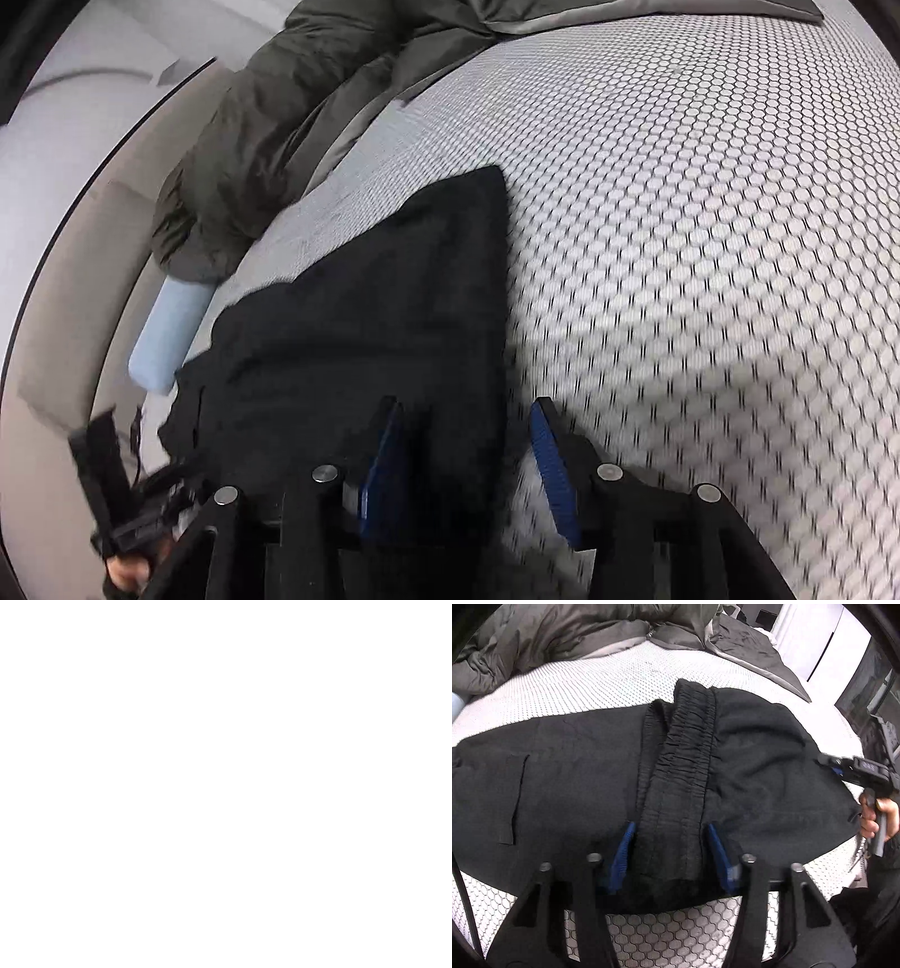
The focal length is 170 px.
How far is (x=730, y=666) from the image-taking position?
495mm

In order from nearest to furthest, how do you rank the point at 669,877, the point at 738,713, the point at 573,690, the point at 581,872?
the point at 581,872 < the point at 669,877 < the point at 738,713 < the point at 573,690

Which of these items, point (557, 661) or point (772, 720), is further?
point (557, 661)

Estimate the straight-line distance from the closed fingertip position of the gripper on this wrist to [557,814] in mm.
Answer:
103

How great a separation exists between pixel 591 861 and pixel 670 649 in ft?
2.180

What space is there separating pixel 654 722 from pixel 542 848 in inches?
6.81

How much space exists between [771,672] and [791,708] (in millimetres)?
219

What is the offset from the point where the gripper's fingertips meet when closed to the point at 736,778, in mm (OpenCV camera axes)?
(62, -41, 29)

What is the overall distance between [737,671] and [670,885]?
0.635 meters

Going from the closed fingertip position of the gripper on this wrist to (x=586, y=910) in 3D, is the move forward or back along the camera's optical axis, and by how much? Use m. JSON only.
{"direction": "back", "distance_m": 0.085}

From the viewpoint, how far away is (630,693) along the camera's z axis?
0.917ft

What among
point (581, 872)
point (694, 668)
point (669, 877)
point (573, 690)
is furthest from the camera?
point (694, 668)

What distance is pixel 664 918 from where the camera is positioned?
0.346 ft

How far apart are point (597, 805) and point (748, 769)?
0.150 m

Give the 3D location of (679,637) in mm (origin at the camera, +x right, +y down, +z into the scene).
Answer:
(29, -552, 472)

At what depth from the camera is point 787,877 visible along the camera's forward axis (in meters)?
0.062

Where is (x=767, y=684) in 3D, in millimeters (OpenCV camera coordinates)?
(363, -379, 500)

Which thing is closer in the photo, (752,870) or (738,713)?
(752,870)

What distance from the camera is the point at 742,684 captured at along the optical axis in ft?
1.381

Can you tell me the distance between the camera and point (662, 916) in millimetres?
106

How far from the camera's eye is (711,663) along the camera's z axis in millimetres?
464

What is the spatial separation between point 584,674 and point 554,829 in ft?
1.220

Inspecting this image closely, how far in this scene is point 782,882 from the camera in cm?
6.0

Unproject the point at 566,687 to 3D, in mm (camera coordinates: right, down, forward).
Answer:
(-223, -206, 272)

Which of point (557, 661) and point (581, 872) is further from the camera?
point (557, 661)

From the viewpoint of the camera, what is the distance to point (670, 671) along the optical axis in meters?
0.373

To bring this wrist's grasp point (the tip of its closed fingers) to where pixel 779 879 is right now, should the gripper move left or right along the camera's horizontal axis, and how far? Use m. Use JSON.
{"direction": "right", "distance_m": 0.051}
